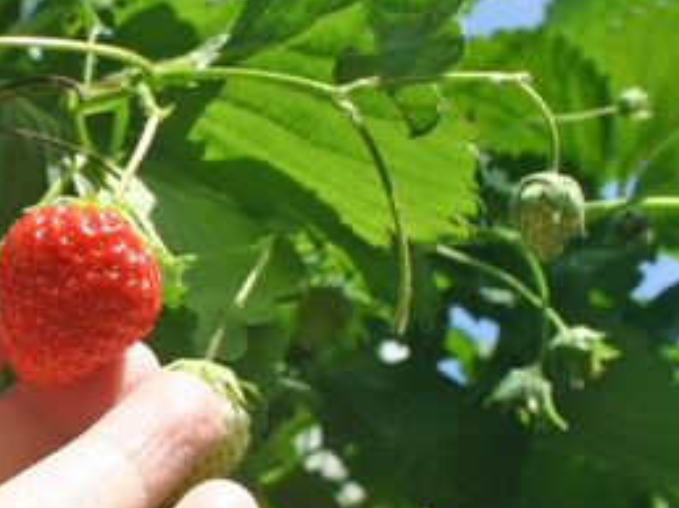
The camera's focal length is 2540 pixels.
How far back from the lens is the red strawberry at (72, 290)?
A. 82.3 cm
B. 157.4 cm
C. 43.1 cm
D. 300.8 cm
C. 43.1 cm
How much is the width of the small green fruit at (230, 427)?
A. 1.9 cm
B. 8.8 cm
C. 4.1 cm
A. 1.9 cm
What is the distance between the camera and the small green fruit at (230, 427)?
A. 24.7 cm
B. 45.7 cm
B. 45.7 cm
